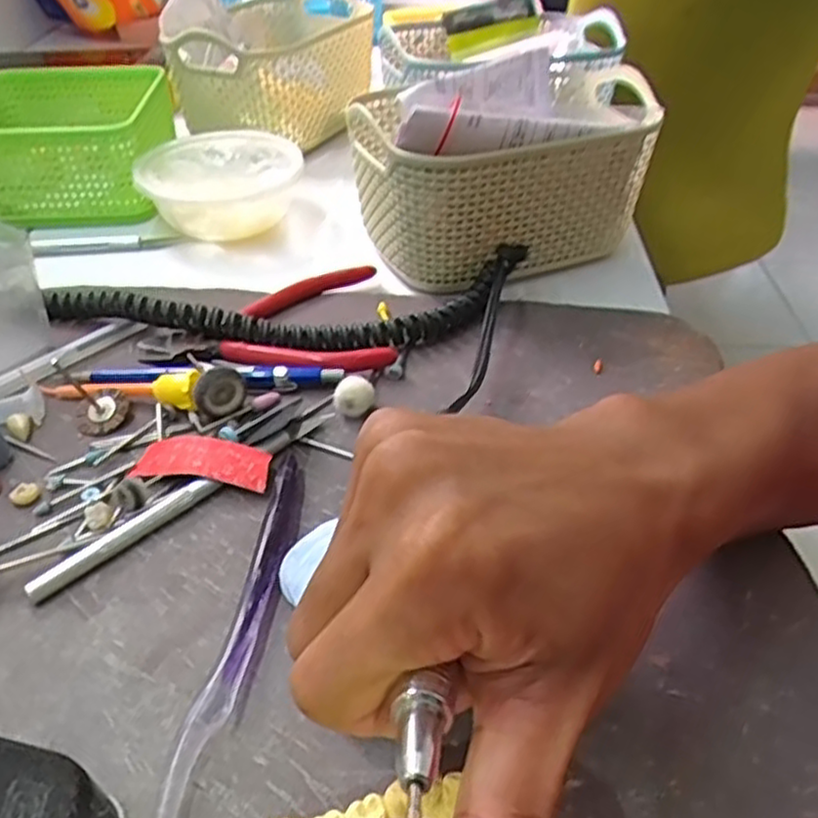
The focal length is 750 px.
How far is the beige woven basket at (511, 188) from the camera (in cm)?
45.5
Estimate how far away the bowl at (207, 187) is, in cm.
48.8
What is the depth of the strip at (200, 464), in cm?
31.2
